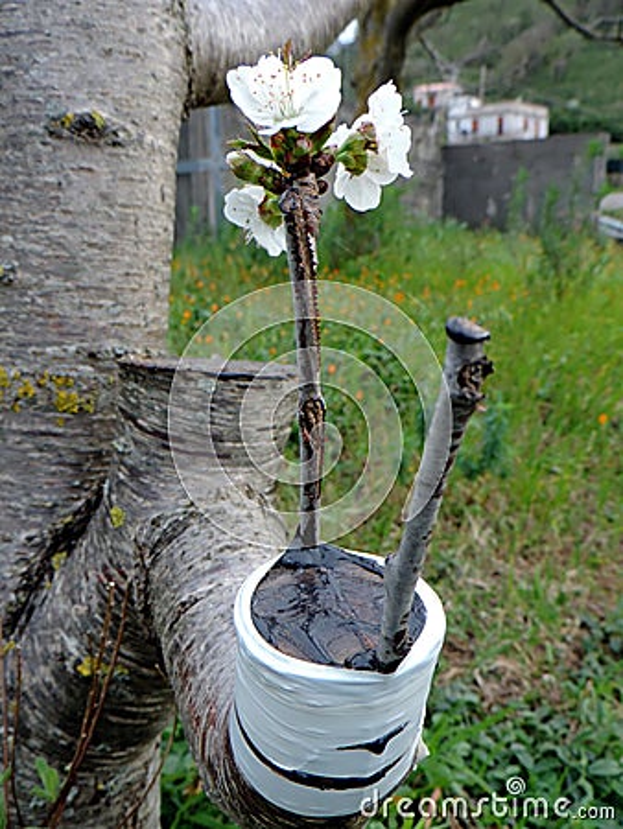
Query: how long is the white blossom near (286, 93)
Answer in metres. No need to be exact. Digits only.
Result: 0.03
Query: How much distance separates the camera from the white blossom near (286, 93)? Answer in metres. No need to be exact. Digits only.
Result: 0.37
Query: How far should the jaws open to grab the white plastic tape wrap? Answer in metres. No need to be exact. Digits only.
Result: 0.06
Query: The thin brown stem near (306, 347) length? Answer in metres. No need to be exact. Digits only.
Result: 0.11
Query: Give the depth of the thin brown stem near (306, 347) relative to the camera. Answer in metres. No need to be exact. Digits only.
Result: 0.37
